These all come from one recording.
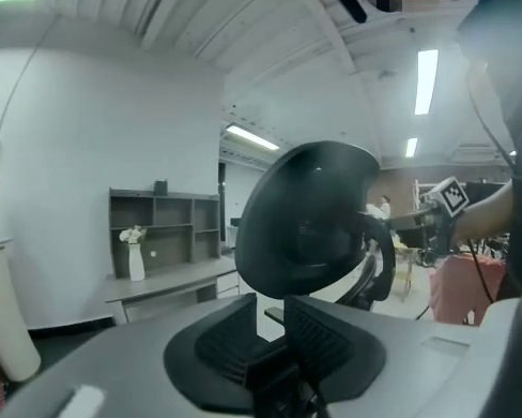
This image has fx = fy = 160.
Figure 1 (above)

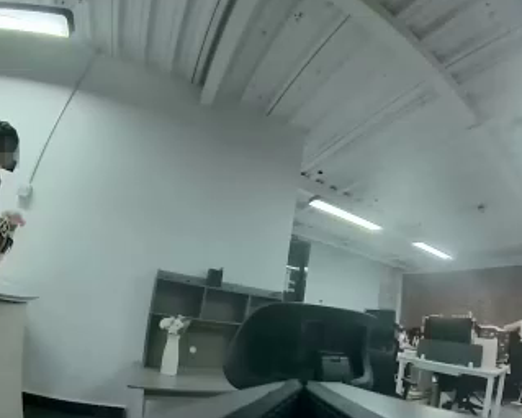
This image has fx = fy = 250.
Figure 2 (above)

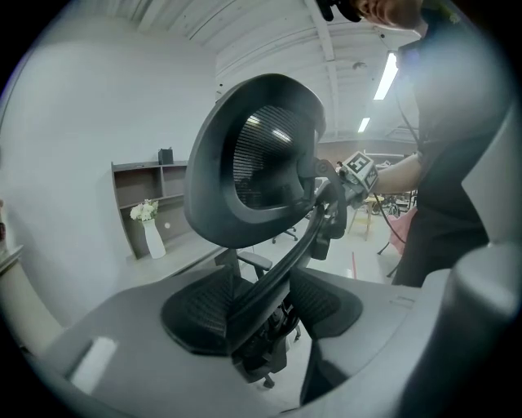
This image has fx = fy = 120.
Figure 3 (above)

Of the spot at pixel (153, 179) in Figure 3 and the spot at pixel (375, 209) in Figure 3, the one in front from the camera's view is the spot at pixel (153, 179) in Figure 3.
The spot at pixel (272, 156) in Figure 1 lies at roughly 4.98m from the camera.
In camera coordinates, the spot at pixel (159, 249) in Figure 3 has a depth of 0.62m.
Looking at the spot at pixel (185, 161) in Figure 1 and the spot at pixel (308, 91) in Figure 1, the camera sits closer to the spot at pixel (185, 161) in Figure 1.
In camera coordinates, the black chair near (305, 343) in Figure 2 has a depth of 0.42m.
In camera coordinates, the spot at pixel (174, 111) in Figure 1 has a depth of 1.31m.
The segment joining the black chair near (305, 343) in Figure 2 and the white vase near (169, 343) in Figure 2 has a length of 1.20m.
